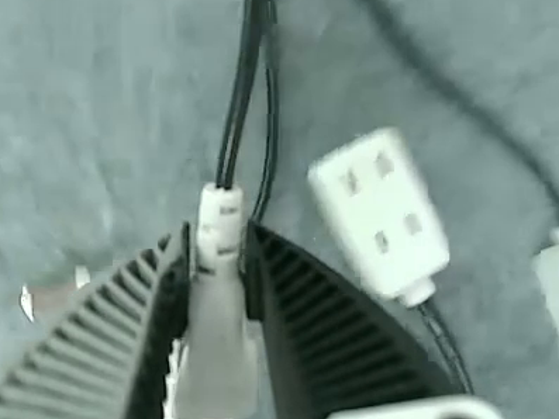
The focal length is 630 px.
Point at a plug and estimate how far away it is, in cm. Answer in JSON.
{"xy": [369, 186], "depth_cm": 20.5}
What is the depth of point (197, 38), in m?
0.22
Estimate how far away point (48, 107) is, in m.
0.22
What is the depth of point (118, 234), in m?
0.21
